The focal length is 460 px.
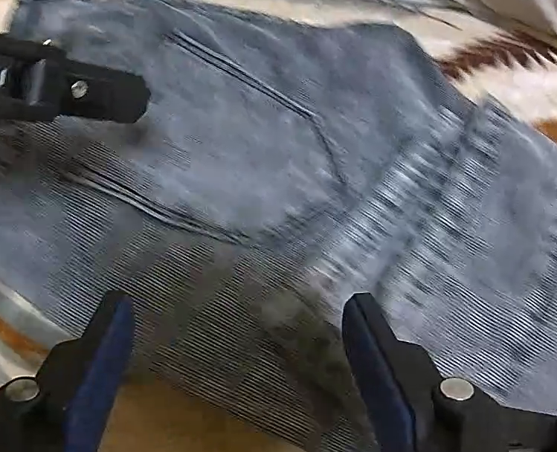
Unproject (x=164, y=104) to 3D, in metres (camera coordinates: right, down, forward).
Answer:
(-0.060, -0.064, 0.231)

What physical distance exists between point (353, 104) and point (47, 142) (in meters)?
0.169

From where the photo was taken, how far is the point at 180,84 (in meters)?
0.239

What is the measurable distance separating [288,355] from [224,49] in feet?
0.605

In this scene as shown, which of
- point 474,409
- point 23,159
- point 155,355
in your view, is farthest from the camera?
point 23,159

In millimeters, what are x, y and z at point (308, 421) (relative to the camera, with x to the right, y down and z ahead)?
(12, 73, 160)

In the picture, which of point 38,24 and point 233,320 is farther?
point 38,24

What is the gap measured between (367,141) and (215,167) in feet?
0.279

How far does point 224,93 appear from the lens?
245 mm

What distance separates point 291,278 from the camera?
18.5 cm

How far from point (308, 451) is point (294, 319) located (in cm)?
5.2

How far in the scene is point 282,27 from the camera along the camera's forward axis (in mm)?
277

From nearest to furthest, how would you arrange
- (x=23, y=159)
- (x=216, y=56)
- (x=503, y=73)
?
(x=23, y=159), (x=216, y=56), (x=503, y=73)

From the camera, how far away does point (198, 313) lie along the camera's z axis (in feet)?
0.570

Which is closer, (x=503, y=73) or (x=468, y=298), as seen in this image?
(x=468, y=298)

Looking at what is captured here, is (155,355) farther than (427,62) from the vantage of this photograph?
No

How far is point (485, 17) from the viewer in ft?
1.158

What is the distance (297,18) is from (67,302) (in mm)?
272

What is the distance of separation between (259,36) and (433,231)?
164 mm

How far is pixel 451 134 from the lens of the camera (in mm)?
223

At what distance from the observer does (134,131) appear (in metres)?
0.218

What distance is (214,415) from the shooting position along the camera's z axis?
0.559 ft

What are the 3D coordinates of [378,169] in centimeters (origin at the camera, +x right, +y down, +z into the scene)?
(5.2, -2.9, 23.3)
